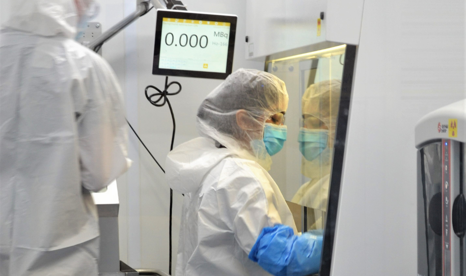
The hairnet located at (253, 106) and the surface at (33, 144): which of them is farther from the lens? the hairnet located at (253, 106)
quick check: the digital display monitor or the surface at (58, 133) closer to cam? the surface at (58, 133)
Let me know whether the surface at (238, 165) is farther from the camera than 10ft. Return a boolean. false
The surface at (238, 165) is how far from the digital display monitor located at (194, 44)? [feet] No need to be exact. 2ft
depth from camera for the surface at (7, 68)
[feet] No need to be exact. 5ft
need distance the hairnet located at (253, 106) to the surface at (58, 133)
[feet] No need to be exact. 2ft
